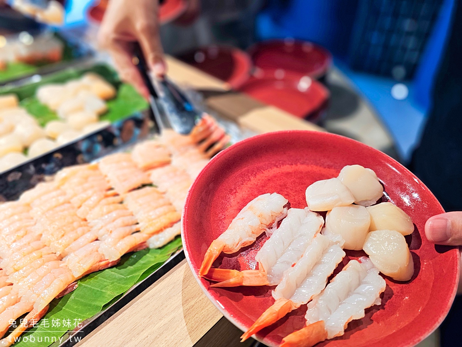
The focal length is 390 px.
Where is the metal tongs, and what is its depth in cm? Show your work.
Pixel: (167, 100)
Opposite edges: (134, 50), (190, 132)
Span in the image = √((190 - 134)² + (132 - 50)²) = 99 px
True span ≈ 12.7 cm
Depth = focal length × true span / span in the image = 390 × 12.7 / 99 = 50.0 cm
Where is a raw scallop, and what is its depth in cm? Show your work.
Pixel: (390, 254)
Opposite edges: (370, 231), (410, 278)
Span in the image = √((410 - 370)² + (278 - 231)²) = 62 px
True span ≈ 4.6 cm
Depth = focal length × true span / span in the image = 390 × 4.6 / 62 = 28.9 cm
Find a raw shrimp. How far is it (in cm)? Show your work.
Pixel: (275, 252)
Opposite edges: (212, 286), (321, 217)
Span in the image = √((321 - 212)² + (286 - 217)²) = 129 px
True span ≈ 10.3 cm
Depth = focal length × true span / span in the image = 390 × 10.3 / 129 = 31.1 cm
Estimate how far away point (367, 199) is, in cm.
32.9
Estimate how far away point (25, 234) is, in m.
0.371
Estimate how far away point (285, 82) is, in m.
0.718
